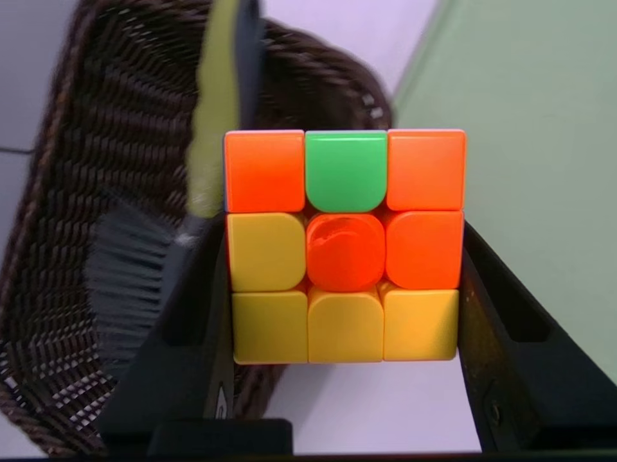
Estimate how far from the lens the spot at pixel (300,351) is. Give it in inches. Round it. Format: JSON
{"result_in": 4}
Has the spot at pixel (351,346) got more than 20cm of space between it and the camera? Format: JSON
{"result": false}
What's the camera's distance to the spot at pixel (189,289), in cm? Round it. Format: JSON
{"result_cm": 10}
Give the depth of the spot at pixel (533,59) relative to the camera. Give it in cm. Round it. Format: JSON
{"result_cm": 24}
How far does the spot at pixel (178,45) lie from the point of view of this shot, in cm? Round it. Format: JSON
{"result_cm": 26}
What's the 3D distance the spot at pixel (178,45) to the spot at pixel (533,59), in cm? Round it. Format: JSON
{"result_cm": 21}
